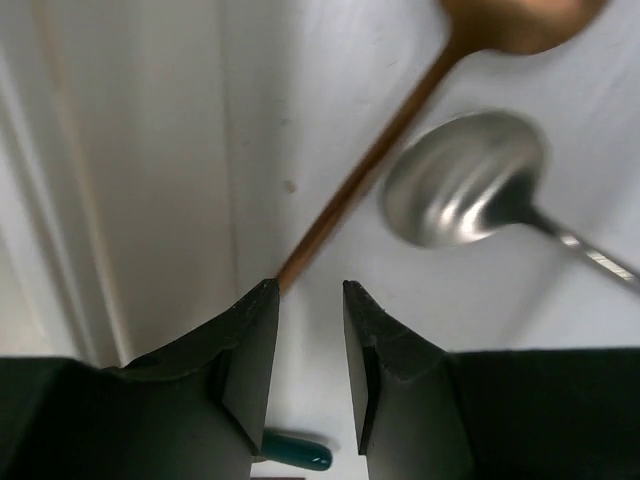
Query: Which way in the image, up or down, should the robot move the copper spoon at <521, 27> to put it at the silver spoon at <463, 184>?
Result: Down.
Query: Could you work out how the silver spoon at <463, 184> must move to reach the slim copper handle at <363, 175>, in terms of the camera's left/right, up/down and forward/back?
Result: Left 0.034 m, up 0.004 m, forward 0.007 m.
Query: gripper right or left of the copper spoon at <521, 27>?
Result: Left.
